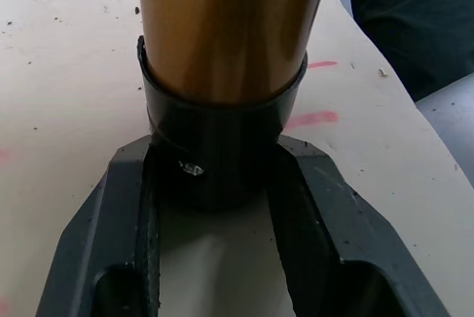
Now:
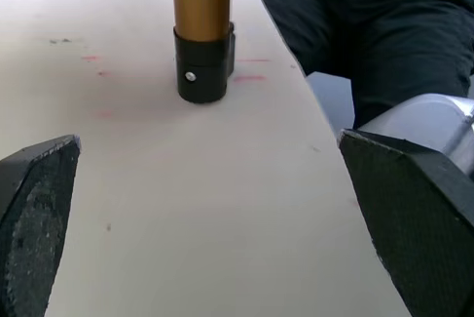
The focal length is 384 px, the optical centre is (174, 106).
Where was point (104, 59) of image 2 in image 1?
out of view
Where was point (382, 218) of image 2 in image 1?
on the gripper
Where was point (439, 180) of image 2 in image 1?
on the gripper
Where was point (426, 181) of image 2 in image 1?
on the gripper
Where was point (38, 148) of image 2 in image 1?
on the gripper
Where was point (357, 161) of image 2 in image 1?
on the gripper
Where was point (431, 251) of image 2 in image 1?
on the gripper
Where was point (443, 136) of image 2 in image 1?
out of view
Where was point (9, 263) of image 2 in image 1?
on the gripper
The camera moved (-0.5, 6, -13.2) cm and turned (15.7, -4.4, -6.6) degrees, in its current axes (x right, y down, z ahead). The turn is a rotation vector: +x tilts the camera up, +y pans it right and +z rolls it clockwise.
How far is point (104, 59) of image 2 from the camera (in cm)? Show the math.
Same point in image 1: out of view, so can't triangulate
Estimated depth ≈ 25.6 cm
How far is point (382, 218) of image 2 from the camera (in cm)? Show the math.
Same point in image 1: it moves with the camera, so can't triangulate
Estimated depth ≈ 8.4 cm
